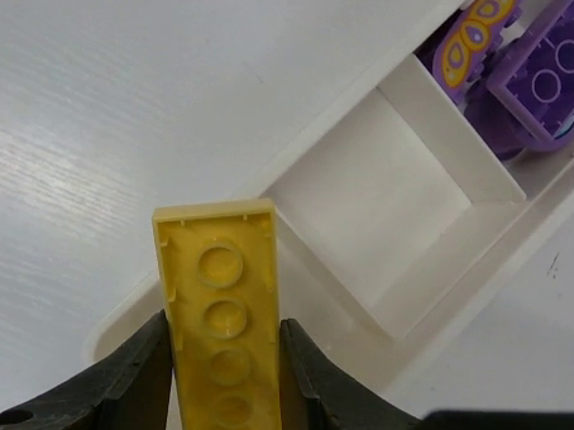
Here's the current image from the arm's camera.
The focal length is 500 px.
If the robot picked up the yellow brick at (219, 281), which horizontal direction would it need to carry it to reach the tray at (373, 205)?
Answer: right
For the purple bricks at (556, 72) to end up at the yellow brick at (219, 281), does it shift right or left?
Answer: left
The tray at (373, 205) is the goal: which vertical direction on screen gets the purple bricks at (556, 72) there?
Answer: down
